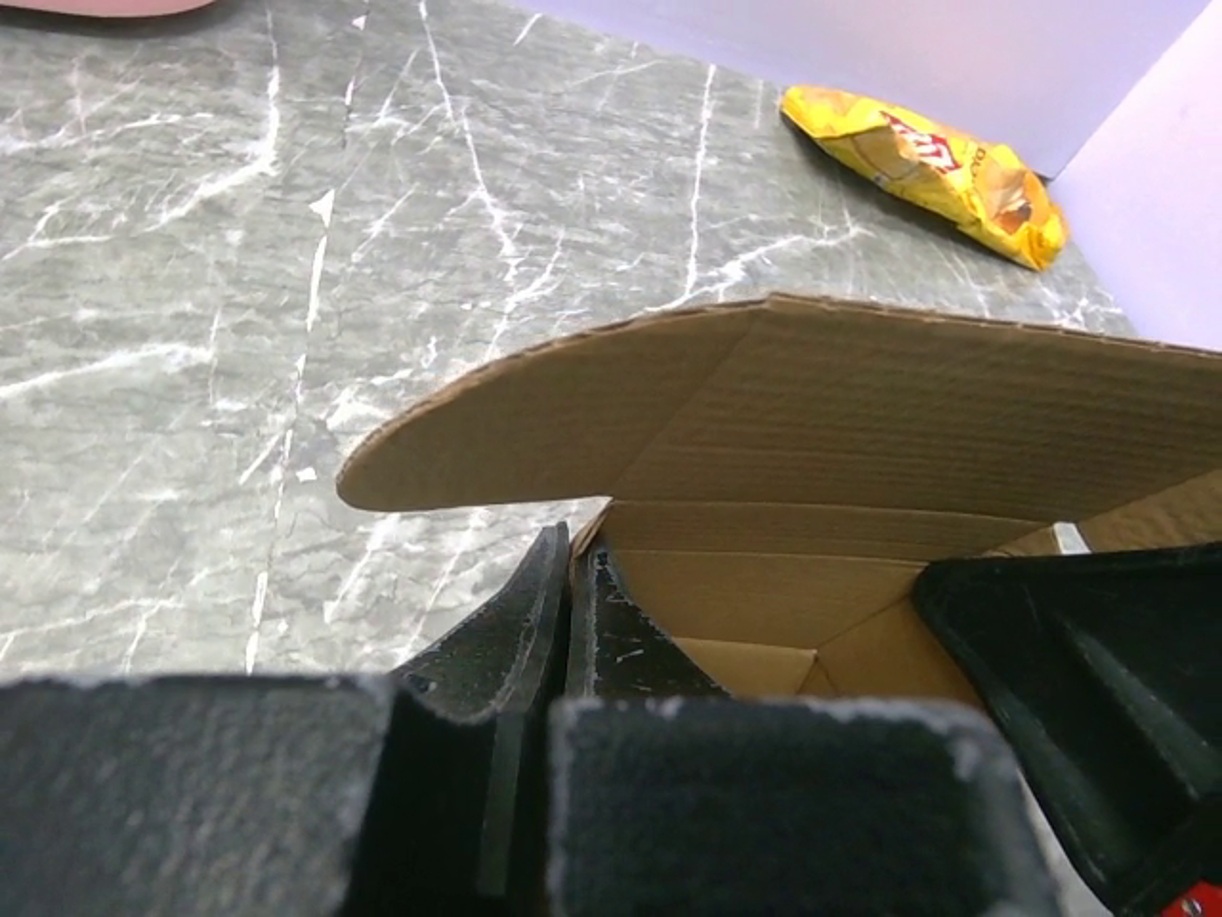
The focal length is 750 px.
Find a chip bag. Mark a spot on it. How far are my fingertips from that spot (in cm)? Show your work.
Where the fingertips would meet: at (578, 552), depth ≈ 14.9 cm
Chip bag: at (927, 163), depth ≈ 52.1 cm
Forward = object depth - fingertip depth = 52.1 - 14.9 = 37.2 cm
Right of the fingertips ≈ 22.9 cm
Down from the fingertips ≈ -22.8 cm
Distance = sqrt(forward^2 + right^2 + down^2) = sqrt(37.2^2 + 22.9^2 + (-22.8)^2) = 49.3 cm
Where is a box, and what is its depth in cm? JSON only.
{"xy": [791, 449], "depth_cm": 12.1}
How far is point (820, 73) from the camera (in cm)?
64.7
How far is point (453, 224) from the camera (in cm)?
39.4
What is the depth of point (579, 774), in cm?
3.1
